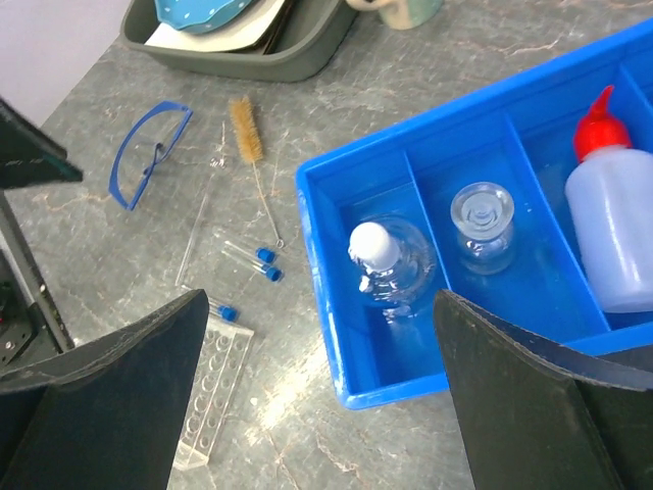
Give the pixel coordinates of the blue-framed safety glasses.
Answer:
[152, 153]

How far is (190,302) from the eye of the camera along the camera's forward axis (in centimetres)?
13.3

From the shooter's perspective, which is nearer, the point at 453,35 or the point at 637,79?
the point at 637,79

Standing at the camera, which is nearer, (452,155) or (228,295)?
(452,155)

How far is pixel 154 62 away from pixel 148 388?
646 mm

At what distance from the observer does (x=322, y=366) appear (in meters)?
0.365

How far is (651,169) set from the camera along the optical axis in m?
0.261

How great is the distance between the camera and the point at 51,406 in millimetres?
65

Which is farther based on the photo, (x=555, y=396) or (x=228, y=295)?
(x=228, y=295)

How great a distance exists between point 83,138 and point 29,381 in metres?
0.674

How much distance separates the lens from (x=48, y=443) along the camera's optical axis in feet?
0.211

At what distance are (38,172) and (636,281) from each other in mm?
487

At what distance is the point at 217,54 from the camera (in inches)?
18.21

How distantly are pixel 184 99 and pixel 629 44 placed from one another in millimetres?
504

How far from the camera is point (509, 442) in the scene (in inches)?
3.56

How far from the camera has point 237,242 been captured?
0.445 metres

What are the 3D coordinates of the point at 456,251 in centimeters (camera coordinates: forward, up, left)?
(34.5, -0.5, -11.4)

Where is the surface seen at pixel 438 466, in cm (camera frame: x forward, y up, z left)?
(30.6, -17.0, -8.8)
